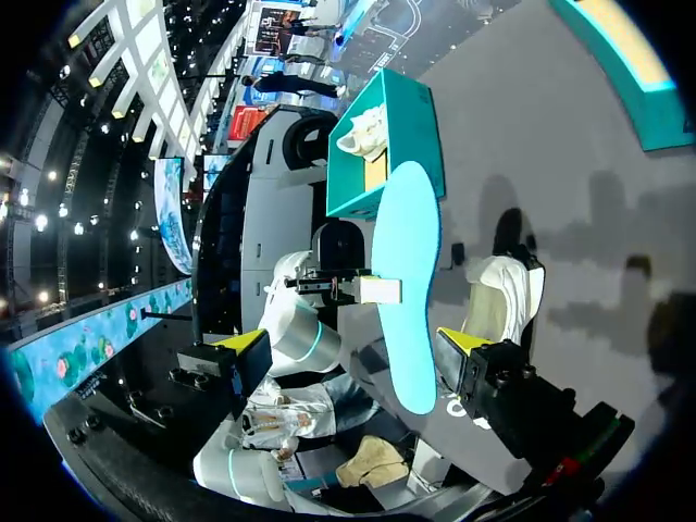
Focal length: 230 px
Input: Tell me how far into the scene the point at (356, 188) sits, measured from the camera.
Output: The point at (356, 188) sits about 76.5 cm away.
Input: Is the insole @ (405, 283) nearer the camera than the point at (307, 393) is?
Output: yes
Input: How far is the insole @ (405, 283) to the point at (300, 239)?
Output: Roughly 254.9 cm.
